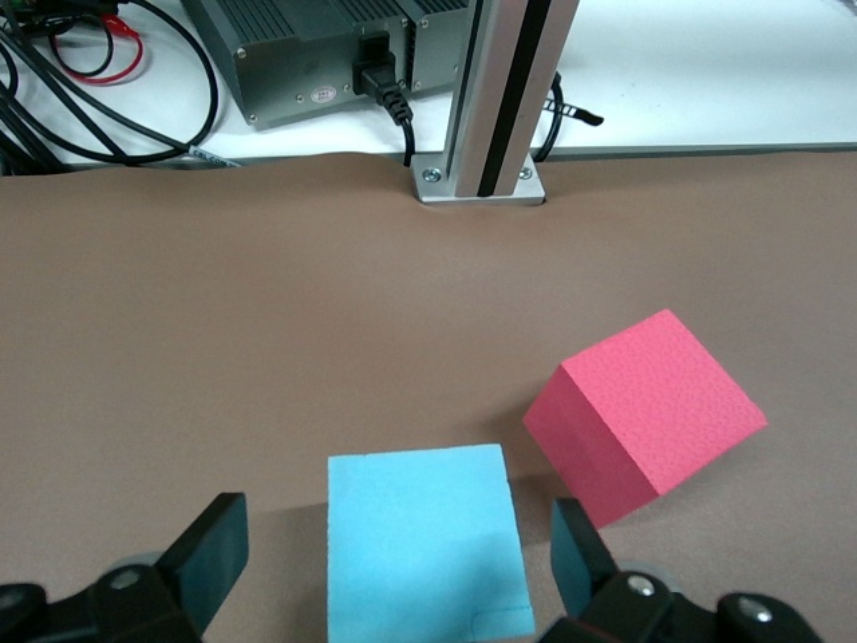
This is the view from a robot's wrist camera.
Query: need width of the pink block near (640, 409)
A rough figure will do.
Result: 3 inches.
Query: Let me know the depth of the metal post. A rough figure will do.
Result: 9 inches.
Query: Compare the depth of the pink block near (640, 409) and the light blue block near (423, 543). Which is farther?
Result: The pink block.
